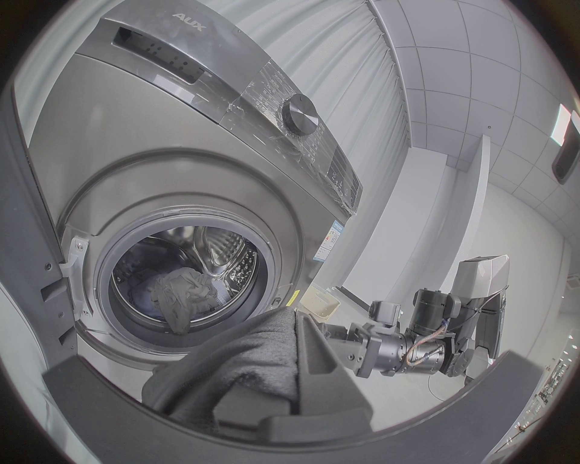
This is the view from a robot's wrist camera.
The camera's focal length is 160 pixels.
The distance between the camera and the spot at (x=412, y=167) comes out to 214.7 centimeters.
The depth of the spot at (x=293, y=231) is 30.5 centimeters.
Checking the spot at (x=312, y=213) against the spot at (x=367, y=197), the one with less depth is the spot at (x=312, y=213).
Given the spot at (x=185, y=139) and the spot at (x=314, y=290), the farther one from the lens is the spot at (x=314, y=290).
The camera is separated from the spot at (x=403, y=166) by 222.9 centimeters.
